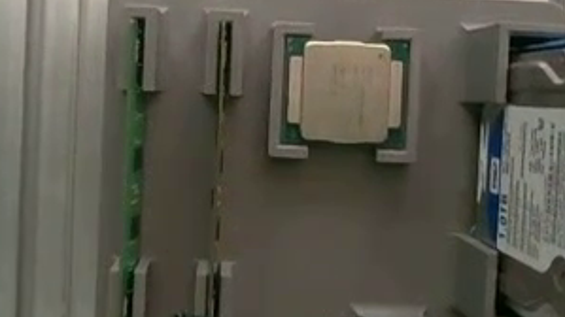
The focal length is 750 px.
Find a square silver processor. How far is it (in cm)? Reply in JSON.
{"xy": [339, 78], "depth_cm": 32.0}
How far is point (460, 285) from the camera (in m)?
0.332
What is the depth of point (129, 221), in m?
0.315
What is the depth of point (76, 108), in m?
0.337
